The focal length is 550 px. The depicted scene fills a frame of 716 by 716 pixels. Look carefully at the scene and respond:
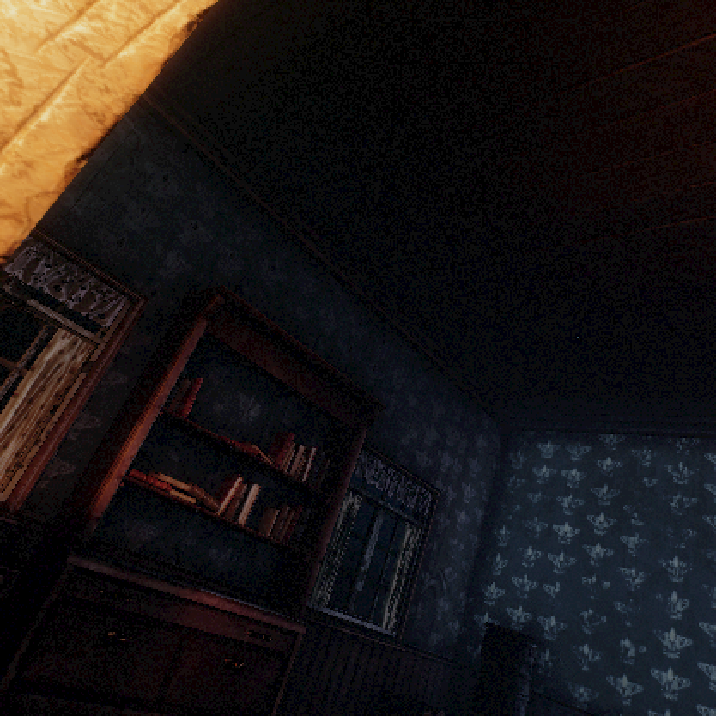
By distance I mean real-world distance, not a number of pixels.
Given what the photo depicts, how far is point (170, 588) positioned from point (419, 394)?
11.4 ft

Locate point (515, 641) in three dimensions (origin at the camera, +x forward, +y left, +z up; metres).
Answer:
(5.70, -1.60, -2.79)

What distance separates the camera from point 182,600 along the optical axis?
12.8 feet

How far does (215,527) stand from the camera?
15.2 ft

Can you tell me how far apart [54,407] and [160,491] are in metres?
0.89

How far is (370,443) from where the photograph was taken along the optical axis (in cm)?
589

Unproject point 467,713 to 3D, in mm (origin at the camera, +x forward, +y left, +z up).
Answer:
(6286, -1220, -3804)

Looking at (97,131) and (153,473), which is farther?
(153,473)

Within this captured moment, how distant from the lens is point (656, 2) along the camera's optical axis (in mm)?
2481

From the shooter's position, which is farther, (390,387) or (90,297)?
(390,387)

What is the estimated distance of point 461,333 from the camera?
20.2ft

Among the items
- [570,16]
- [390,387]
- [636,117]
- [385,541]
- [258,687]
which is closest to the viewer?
[570,16]

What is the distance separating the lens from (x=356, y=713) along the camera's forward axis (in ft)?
18.2

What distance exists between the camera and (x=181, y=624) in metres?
3.89

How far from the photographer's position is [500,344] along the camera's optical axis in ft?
19.9

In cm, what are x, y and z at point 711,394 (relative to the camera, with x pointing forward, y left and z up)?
(550, -366, -36)

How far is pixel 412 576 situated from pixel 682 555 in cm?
278

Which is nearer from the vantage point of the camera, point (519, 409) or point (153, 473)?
point (153, 473)

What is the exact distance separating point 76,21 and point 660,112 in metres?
3.19

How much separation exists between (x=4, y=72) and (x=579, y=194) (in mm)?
3697

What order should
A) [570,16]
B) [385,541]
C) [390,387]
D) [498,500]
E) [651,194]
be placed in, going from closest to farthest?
1. [570,16]
2. [651,194]
3. [390,387]
4. [498,500]
5. [385,541]

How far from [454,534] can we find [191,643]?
3.70 m

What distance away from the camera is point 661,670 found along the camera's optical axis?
531 centimetres
